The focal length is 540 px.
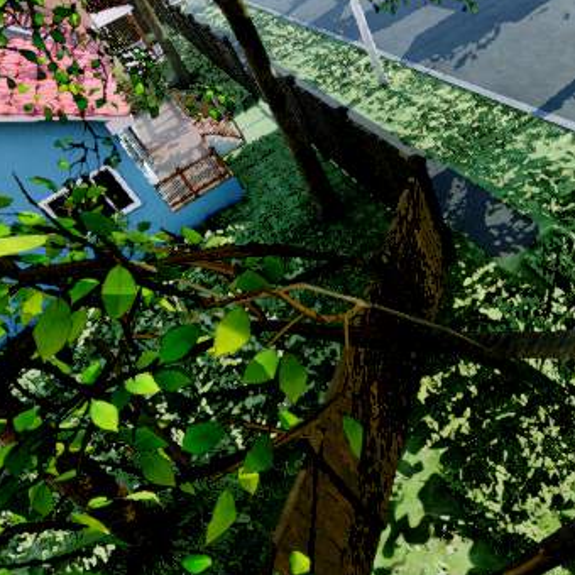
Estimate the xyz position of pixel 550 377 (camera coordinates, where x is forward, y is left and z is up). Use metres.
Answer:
(8.11, -4.19, -1.43)

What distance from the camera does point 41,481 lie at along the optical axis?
6.83ft

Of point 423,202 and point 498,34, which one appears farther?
point 498,34

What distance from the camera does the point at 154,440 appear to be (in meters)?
1.90

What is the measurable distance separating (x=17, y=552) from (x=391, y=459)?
7.15m

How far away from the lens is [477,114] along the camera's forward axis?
14.2 meters

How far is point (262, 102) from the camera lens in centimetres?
2131

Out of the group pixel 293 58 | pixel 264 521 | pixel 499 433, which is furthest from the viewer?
pixel 293 58

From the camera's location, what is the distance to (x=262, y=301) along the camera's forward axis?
40.6 feet

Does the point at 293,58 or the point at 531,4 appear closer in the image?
the point at 531,4

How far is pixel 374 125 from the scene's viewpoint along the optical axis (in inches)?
636

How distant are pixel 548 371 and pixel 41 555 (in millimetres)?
9125

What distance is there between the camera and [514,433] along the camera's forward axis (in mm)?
7880

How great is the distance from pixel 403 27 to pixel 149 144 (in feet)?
36.2

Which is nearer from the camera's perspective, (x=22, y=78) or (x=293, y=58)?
(x=22, y=78)

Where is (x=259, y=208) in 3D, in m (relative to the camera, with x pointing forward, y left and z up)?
(15.49, 0.67, 2.27)

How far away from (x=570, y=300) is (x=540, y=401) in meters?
2.03

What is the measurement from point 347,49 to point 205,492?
1825cm

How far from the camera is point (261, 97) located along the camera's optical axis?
20913mm

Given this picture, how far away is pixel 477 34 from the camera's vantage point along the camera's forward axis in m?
17.7

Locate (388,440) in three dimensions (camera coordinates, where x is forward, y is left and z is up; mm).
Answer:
(8033, -1545, -2251)

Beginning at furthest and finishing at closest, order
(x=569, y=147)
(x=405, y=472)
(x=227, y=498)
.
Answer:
1. (x=569, y=147)
2. (x=405, y=472)
3. (x=227, y=498)

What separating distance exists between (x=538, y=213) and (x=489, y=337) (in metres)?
9.99
